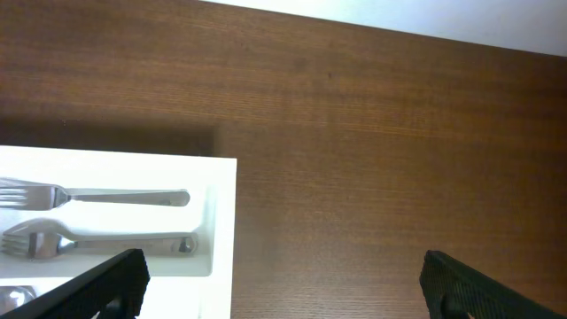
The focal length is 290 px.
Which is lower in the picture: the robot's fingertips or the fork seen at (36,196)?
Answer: The robot's fingertips are lower in the picture.
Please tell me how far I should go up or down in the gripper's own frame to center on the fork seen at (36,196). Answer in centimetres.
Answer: It's 8.8 cm down.
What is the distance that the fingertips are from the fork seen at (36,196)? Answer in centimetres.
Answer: Looks like 32.4 cm.
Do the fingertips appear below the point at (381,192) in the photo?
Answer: Yes.
